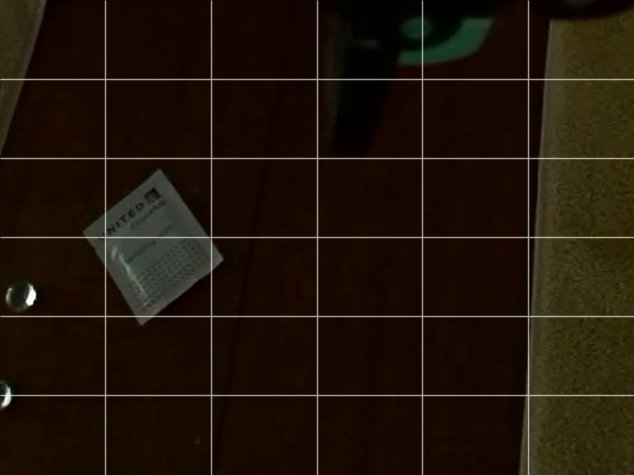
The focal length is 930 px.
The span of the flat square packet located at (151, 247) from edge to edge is 6.3 cm.
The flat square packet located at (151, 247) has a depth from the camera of 56.4 cm.
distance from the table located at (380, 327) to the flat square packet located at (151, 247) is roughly 15.1 cm
